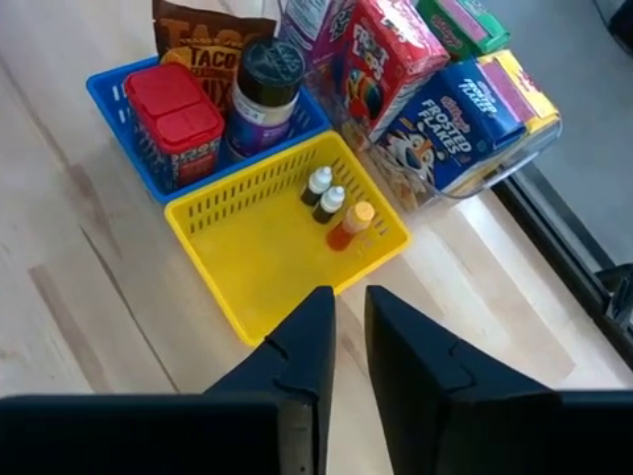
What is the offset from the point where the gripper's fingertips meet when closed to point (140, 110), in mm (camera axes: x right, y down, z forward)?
(-127, -102, 174)

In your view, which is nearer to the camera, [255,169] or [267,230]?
[255,169]

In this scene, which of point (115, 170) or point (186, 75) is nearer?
point (186, 75)

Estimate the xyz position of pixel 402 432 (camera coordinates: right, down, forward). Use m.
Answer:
(0.016, 0.035, 0.078)

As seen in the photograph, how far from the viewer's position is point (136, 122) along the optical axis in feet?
0.981

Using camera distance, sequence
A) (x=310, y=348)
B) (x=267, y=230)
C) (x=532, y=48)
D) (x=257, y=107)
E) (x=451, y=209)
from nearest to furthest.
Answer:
(x=310, y=348)
(x=257, y=107)
(x=267, y=230)
(x=451, y=209)
(x=532, y=48)

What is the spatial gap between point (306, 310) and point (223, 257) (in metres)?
0.264

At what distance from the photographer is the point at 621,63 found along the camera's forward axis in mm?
2193

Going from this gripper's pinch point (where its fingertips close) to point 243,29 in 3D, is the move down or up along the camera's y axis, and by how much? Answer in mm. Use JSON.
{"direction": "up", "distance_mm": 158}

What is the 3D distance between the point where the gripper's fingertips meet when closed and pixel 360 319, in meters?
0.255

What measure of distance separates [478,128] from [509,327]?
195 mm

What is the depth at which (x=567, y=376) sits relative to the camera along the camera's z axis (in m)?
0.392

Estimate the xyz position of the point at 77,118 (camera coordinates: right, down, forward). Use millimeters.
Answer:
(-199, -99, 355)

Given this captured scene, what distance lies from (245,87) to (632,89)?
8.397 ft

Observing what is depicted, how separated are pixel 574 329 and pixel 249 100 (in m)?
0.367

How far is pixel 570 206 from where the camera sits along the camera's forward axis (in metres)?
1.726

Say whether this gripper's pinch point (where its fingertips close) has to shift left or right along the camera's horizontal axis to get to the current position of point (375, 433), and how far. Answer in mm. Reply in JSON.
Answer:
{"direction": "right", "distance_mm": 33}

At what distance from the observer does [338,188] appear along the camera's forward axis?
343 millimetres

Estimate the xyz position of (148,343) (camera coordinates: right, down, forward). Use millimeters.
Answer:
(-120, 76, 308)

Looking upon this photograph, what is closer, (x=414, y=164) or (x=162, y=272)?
(x=162, y=272)

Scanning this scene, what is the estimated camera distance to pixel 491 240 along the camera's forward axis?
0.426 metres

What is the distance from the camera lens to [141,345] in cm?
30.6

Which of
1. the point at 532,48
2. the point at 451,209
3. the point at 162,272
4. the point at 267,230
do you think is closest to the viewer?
the point at 162,272

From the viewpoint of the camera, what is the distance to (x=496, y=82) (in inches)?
12.46

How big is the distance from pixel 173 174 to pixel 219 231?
64 mm

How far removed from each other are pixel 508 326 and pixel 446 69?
0.774 ft

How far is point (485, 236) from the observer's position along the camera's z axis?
42.6 cm
